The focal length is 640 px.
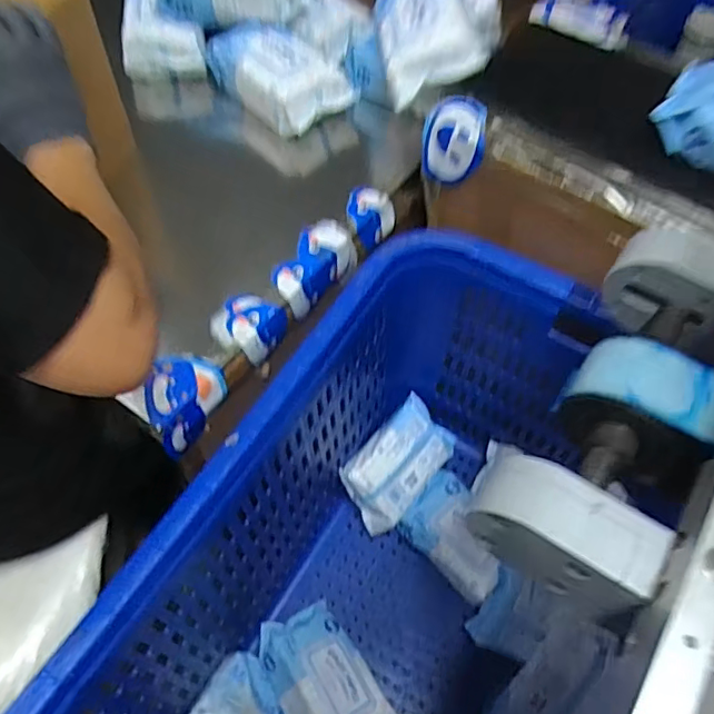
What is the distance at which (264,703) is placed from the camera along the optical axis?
0.73 m

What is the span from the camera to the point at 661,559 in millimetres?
335

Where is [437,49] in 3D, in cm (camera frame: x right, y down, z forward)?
(8.5, -32.4, 66.9)

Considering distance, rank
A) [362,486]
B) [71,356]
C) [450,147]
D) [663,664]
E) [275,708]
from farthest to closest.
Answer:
[362,486] → [275,708] → [450,147] → [71,356] → [663,664]

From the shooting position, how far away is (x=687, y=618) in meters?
0.29

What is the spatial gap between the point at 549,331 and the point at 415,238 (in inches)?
7.21

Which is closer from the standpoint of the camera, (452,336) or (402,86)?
(402,86)

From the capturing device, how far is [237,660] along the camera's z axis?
2.481ft

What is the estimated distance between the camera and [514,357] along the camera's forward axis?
2.523 ft

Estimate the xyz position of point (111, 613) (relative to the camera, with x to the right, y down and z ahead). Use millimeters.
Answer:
(-192, 201, 498)

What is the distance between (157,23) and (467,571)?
0.79 meters

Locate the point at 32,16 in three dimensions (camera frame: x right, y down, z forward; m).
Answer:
(-0.274, -0.288, 0.537)

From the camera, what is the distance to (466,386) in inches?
33.95

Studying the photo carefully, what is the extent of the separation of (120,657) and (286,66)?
645 millimetres

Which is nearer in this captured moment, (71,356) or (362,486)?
(71,356)

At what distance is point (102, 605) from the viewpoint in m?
0.50

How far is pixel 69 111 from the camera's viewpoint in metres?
0.55

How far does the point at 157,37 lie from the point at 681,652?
0.81m

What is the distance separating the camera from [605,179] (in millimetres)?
607

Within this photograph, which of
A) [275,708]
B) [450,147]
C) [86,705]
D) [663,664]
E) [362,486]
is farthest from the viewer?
[362,486]

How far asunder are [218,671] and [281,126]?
64.9cm

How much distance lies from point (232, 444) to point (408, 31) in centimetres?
47.5
